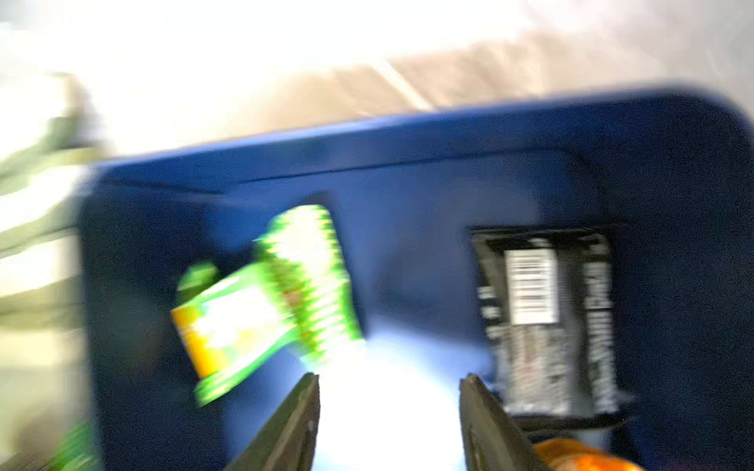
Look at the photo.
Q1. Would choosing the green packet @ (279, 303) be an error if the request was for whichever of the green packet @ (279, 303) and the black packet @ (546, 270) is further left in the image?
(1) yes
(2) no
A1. 2

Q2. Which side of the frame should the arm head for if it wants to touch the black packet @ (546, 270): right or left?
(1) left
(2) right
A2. 2

